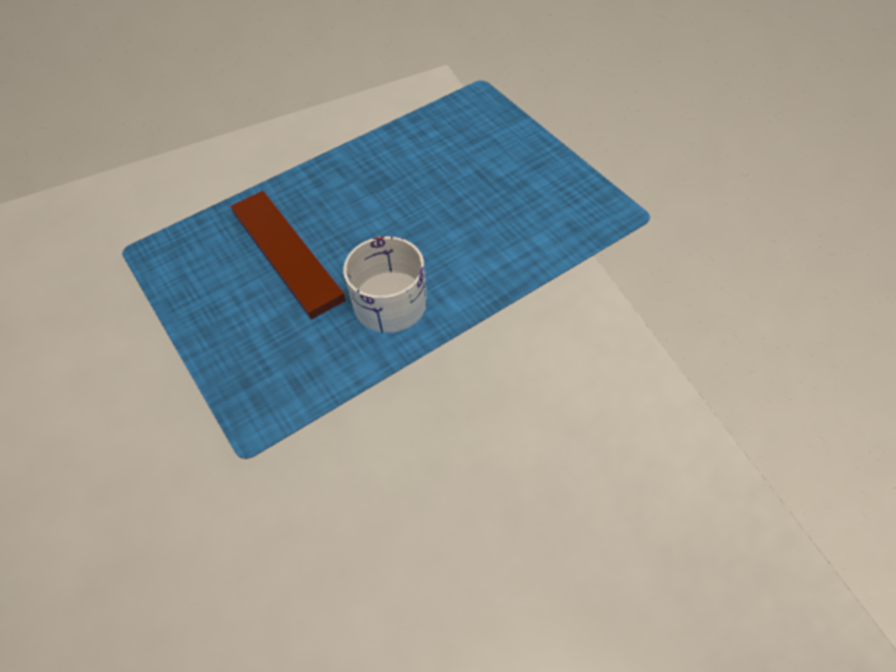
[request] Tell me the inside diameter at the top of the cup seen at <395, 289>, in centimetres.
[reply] 5.1 cm
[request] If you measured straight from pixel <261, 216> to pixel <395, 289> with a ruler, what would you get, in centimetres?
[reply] 13.0 cm
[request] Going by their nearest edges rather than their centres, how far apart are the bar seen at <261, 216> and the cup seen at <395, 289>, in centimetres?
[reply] 0.6 cm
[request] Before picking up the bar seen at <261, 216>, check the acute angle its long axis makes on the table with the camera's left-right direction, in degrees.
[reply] 56 degrees
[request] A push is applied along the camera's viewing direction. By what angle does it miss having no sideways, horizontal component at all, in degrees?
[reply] 35 degrees
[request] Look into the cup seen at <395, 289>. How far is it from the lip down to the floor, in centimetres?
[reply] 3.5 cm
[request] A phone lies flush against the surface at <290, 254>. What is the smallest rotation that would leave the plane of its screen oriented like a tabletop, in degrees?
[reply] 0 degrees
